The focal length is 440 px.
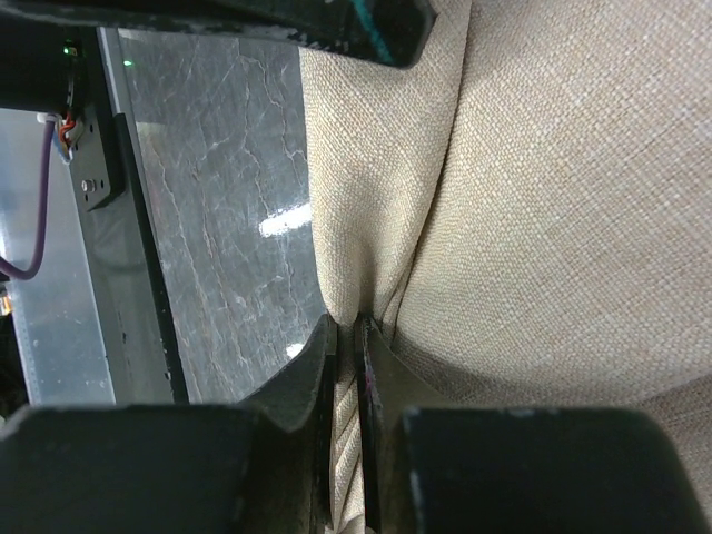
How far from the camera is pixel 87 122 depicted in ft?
1.000

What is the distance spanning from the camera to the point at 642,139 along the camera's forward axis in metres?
0.079

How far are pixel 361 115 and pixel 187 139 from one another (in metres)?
0.158

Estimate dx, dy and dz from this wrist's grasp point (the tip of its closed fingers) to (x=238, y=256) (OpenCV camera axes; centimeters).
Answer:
(-5.5, -2.6, 6.6)

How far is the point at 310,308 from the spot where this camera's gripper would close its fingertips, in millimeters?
37

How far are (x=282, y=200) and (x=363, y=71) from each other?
8.9 cm

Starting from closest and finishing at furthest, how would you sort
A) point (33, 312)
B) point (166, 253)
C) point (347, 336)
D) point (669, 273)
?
point (669, 273) → point (347, 336) → point (166, 253) → point (33, 312)

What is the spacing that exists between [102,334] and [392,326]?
0.327 meters

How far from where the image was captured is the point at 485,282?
110 mm

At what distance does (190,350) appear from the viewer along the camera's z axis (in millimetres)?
267

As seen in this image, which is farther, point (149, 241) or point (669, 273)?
point (149, 241)

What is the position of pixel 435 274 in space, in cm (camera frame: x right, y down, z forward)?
(2.3, 0.2, 12.6)

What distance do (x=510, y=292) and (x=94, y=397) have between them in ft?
1.450

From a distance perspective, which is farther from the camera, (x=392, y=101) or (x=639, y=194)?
(x=392, y=101)

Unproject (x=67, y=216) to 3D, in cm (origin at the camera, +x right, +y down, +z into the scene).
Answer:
(-26.4, -4.8, 39.6)

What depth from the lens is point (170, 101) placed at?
24.1 cm

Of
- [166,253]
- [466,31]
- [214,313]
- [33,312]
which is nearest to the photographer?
[466,31]

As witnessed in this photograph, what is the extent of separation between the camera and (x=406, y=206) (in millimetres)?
120

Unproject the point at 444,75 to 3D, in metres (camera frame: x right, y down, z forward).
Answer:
(0.022, -0.047, 0.104)

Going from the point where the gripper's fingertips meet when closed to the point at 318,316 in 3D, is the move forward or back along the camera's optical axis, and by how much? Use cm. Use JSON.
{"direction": "forward", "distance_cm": 3.1}

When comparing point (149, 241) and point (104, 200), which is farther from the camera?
point (104, 200)

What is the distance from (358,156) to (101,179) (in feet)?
0.863

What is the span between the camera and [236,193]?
0.685 ft

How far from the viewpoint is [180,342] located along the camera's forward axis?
275mm

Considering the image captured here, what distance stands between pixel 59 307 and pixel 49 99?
0.823ft

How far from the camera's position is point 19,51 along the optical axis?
273 millimetres

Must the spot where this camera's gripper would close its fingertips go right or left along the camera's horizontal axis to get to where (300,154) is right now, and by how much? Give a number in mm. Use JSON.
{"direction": "left", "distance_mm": 19}
